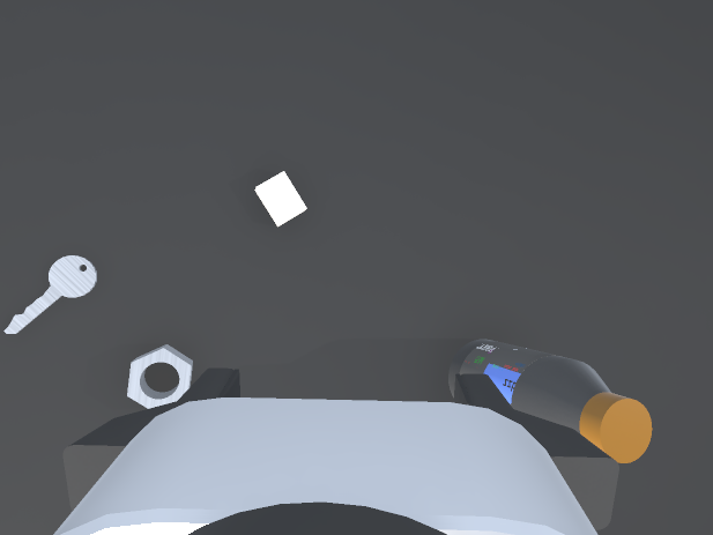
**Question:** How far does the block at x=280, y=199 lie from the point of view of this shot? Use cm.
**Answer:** 29.3 centimetres

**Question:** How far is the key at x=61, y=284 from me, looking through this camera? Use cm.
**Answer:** 26.8 centimetres

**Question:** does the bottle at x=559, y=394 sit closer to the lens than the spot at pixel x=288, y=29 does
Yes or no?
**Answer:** yes

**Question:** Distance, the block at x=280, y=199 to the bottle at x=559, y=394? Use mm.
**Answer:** 192 millimetres

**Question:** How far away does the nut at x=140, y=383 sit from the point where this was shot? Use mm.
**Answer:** 267 millimetres

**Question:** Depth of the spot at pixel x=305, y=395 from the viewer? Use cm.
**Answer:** 30.7 centimetres

